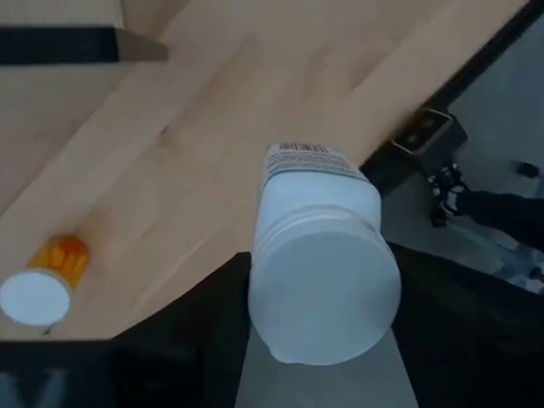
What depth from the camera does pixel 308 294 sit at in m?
0.090

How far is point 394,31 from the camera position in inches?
12.03

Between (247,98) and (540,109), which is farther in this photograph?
(540,109)

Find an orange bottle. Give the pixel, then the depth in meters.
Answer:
[42, 283], 0.265 meters

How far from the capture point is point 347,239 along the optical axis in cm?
8.8

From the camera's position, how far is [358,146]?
0.339 m

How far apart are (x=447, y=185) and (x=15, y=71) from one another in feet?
4.050

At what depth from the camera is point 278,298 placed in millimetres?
91

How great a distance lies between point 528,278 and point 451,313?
1.499m

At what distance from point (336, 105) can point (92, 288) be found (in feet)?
0.914

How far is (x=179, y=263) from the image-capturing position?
352 millimetres

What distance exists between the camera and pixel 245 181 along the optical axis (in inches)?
13.13

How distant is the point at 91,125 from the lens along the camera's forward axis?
0.293 meters

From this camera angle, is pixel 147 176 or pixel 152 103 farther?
pixel 147 176

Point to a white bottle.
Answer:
(320,261)

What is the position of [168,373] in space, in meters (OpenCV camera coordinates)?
(-0.013, 0.021, 0.046)

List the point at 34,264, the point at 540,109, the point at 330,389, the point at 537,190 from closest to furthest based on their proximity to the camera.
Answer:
the point at 34,264 < the point at 540,109 < the point at 537,190 < the point at 330,389

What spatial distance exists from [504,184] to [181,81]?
147.1cm

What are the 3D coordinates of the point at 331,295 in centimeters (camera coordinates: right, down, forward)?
(1.5, 2.3, 9.0)
